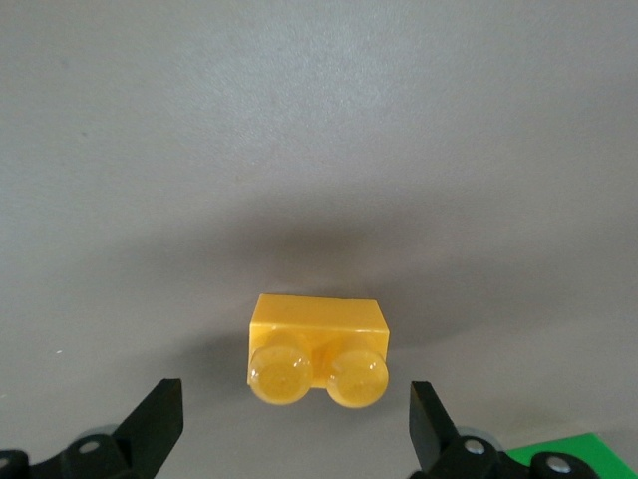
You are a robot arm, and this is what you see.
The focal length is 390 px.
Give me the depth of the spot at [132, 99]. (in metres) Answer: about 0.178m
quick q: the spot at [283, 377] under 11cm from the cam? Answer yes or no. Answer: no
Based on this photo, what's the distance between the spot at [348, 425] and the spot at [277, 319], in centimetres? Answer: about 9.3cm
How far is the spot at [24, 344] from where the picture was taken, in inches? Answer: about 7.9in
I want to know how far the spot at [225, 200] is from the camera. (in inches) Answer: about 7.5in
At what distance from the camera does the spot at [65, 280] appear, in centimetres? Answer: about 19.5cm
